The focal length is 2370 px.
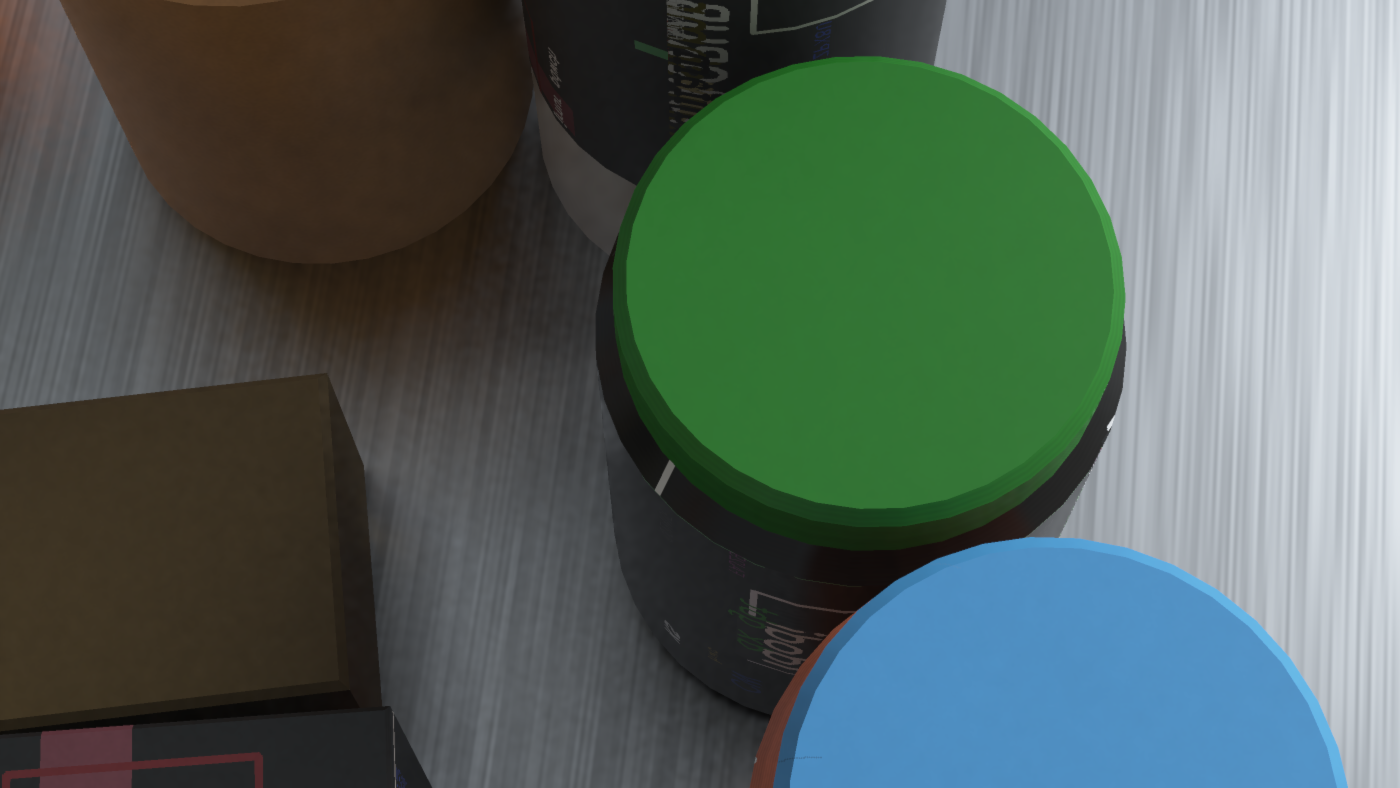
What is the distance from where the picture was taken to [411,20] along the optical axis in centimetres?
39.4

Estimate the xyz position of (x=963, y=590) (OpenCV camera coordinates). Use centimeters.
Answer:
(3.4, 2.5, 30.7)

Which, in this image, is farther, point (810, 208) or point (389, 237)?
point (389, 237)

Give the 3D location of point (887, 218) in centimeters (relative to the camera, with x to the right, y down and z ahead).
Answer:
(2.7, -2.5, 34.1)

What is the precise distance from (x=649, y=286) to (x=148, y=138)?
13.7 cm

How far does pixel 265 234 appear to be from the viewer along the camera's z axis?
0.452 m

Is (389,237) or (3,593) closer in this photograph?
(3,593)

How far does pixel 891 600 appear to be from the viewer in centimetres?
30.7

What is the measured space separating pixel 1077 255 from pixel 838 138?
0.126 ft

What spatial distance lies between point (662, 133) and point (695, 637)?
3.37 inches

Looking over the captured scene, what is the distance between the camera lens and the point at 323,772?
1.167 feet

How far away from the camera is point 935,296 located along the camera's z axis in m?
0.336

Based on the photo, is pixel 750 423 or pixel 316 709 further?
pixel 316 709

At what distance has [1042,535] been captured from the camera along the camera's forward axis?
1.166 feet

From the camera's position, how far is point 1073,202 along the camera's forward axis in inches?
13.45

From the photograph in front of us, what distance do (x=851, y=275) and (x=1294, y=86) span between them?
17.6 centimetres

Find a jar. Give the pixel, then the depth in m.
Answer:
(846,353), 0.333 m

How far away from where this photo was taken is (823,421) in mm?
330
